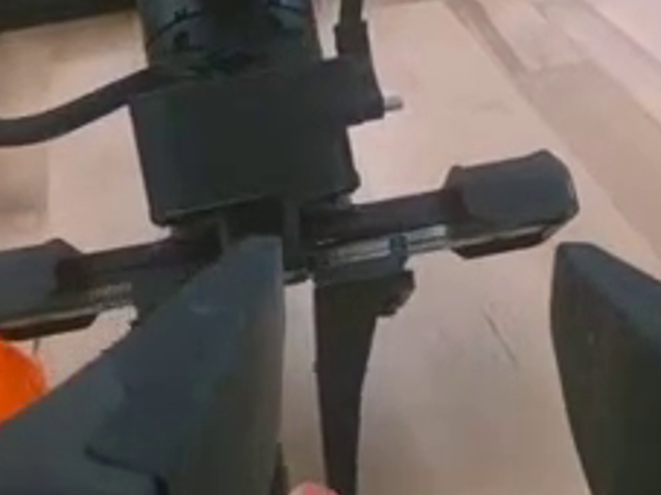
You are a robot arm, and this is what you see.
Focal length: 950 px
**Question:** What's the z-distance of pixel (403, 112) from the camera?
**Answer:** 46.6 cm

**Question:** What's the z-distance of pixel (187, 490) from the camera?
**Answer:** 7.1 cm

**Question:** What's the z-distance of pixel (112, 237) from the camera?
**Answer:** 40.2 cm

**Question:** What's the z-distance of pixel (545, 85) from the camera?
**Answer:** 47.8 cm

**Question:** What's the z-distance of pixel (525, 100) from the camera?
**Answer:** 46.6 cm

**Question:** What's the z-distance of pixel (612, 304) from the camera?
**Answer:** 8.9 cm

